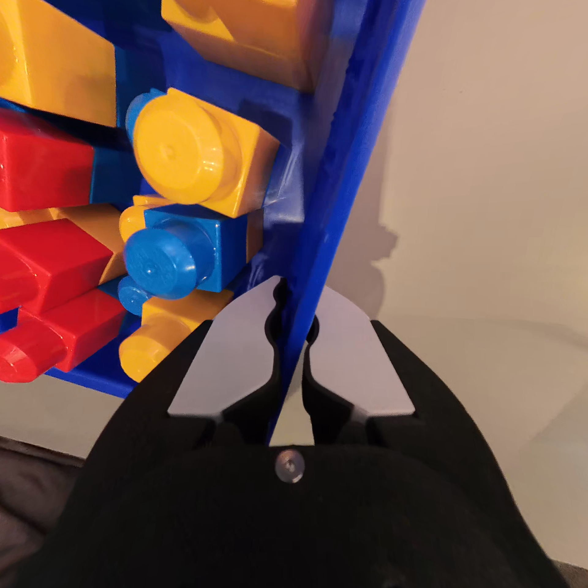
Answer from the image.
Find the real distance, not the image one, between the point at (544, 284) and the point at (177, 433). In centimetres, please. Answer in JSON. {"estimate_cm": 22.2}
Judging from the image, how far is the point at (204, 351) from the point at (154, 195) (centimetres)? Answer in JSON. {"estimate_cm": 9.7}
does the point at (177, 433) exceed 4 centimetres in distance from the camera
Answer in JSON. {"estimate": true}
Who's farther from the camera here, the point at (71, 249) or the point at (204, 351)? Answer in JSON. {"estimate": "point at (71, 249)"}
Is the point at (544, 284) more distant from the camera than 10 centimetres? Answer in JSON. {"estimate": true}
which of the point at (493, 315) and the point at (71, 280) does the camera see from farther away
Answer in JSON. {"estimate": "point at (493, 315)"}
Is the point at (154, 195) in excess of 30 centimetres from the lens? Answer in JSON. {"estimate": false}
